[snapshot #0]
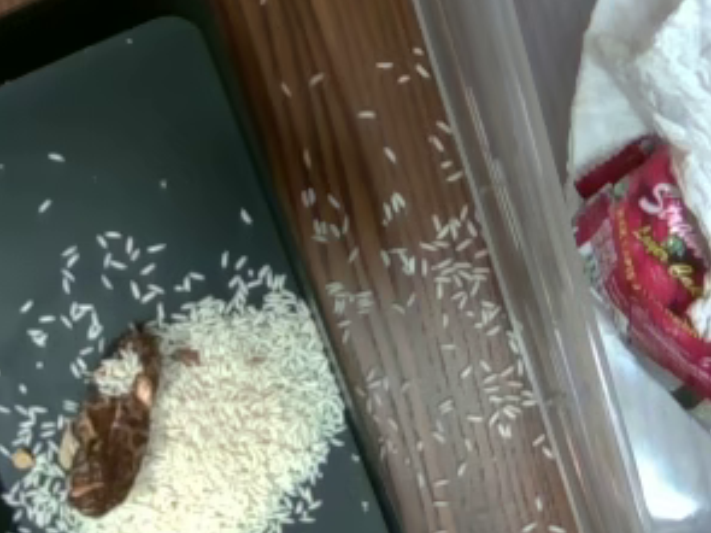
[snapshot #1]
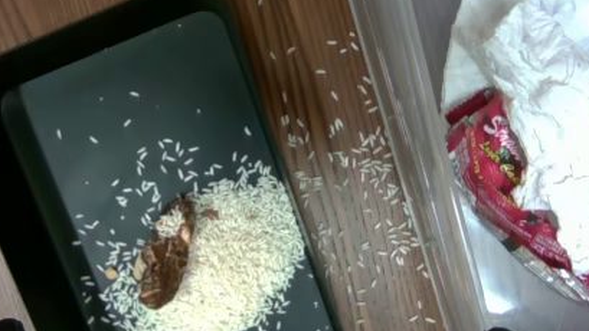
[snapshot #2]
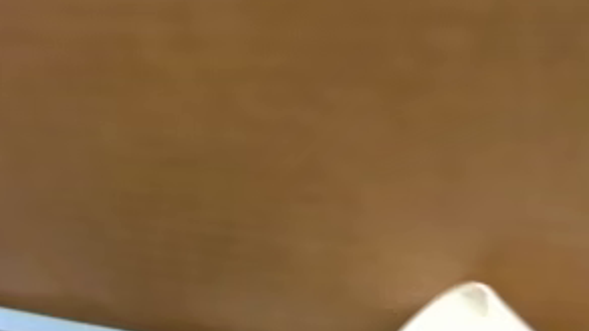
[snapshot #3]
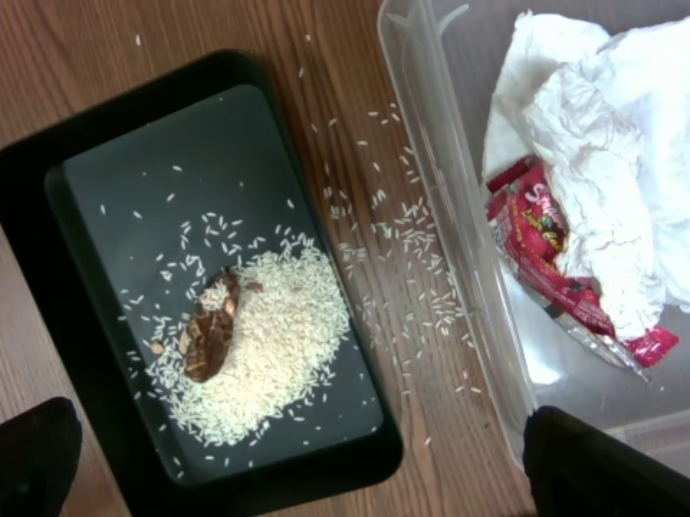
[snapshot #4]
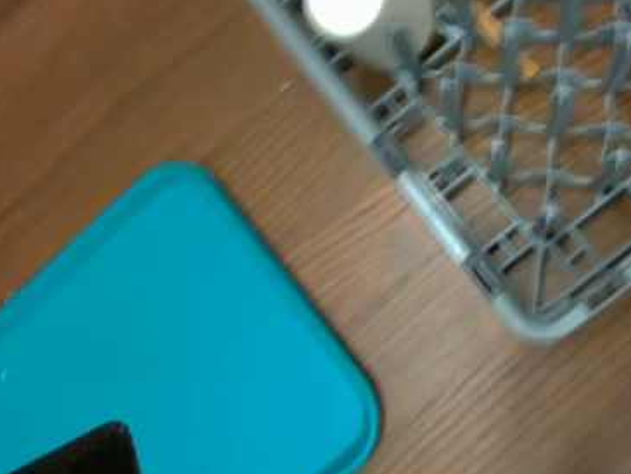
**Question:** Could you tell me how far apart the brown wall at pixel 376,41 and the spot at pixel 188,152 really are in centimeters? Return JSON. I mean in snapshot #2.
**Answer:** {"result_cm": 6.4}

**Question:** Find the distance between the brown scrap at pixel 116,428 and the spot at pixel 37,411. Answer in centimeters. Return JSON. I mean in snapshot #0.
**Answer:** {"result_cm": 4.6}

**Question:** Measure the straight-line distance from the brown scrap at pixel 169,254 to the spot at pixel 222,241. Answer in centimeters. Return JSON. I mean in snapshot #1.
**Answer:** {"result_cm": 3.6}

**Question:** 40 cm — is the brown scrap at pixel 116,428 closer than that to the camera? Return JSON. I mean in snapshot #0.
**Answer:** {"result": true}

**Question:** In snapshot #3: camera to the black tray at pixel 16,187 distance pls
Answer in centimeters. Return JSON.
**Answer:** {"result_cm": 27.7}

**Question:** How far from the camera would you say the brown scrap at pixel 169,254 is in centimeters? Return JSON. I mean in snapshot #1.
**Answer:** {"result_cm": 29.0}

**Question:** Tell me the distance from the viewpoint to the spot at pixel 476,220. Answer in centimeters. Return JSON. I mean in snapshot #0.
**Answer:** {"result_cm": 30.1}

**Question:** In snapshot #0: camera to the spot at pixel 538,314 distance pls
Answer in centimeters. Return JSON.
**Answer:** {"result_cm": 30.5}

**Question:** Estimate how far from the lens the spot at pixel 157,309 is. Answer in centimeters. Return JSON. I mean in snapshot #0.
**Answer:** {"result_cm": 30.1}

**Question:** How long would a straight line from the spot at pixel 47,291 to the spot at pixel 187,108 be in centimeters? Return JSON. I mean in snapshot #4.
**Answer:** {"result_cm": 20.9}

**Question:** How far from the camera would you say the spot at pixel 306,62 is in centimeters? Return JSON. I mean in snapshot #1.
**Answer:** {"result_cm": 29.8}

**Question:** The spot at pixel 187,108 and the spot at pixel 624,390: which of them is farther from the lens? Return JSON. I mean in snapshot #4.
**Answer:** {"result": "spot at pixel 187,108"}

